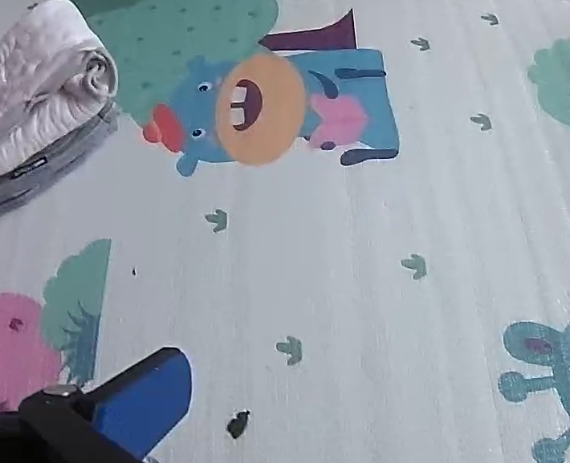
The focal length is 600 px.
In this picture, how far from the camera is the spot at 340,458, in inches? -> 17.4 in.
If I'm looking through this camera, how far away is the spot at 280,344, in inches? -> 19.7 in.
Tell me the distance from the viewpoint to the spot at 501,376. Report lengths in inches. -> 18.2 in.
Compute the norm of the vector from the spot at 228,1 to the spot at 216,286. Report lengths in inches. -> 17.3 in.
How far would I have to move to get from the spot at 340,458 to the spot at 449,192 in a straight line, in inches? -> 11.1 in.
From the camera's point of view, is the spot at 228,1 or the spot at 216,286 farther away? -> The spot at 228,1.
Could you check if the spot at 56,289 is closer to the camera than 51 in? -> Yes.
Taking depth into account, what's the distance between the spot at 280,344 and the spot at 501,376, in inches? -> 7.4 in.
